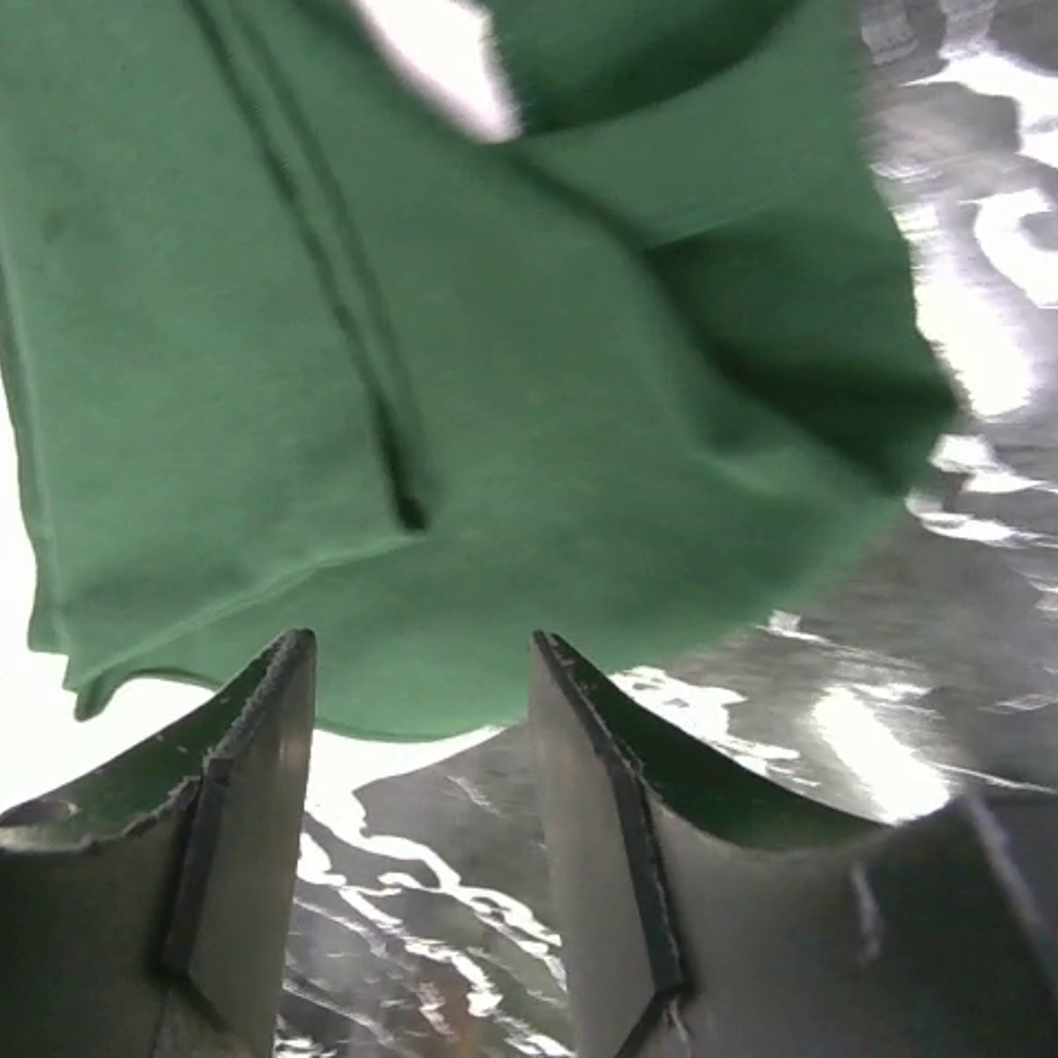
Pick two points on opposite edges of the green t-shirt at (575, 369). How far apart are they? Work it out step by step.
Real span ≈ 21.2 cm
Edges: (3, 369), (935, 369)
Apparent span = 935 − 3 = 932 px
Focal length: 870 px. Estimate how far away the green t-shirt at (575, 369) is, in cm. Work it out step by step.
Depth = focal length × real span / apparent span = 870 × 21.2 / 932 = 19.8 cm
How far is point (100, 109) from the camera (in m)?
0.172
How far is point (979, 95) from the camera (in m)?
0.143
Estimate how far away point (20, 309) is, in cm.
20.0
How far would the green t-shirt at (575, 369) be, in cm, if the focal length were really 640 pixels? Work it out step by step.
Depth = focal length × real span / apparent span = 640 × 21.2 / 932 = 14.6 cm
